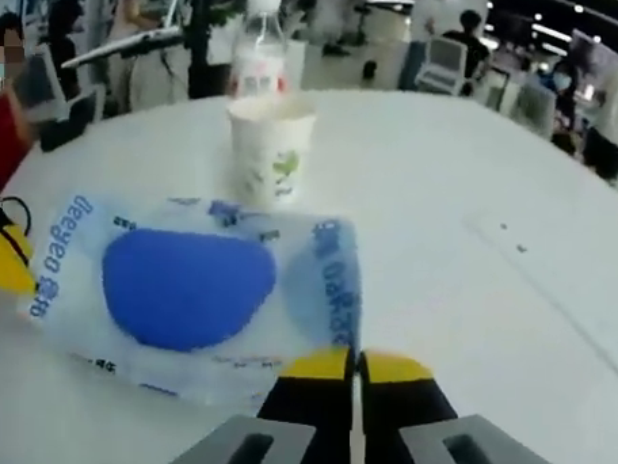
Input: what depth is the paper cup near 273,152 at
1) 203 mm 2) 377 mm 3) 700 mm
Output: 1
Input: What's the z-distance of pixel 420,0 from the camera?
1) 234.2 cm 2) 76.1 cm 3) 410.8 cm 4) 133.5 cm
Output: 1
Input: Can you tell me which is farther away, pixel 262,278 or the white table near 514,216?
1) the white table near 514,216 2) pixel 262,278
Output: 1
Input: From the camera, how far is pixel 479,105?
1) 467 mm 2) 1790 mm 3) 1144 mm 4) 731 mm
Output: 4
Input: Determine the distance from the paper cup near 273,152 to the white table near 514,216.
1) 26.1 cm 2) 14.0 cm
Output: 1
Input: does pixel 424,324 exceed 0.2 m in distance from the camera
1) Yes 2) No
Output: 2
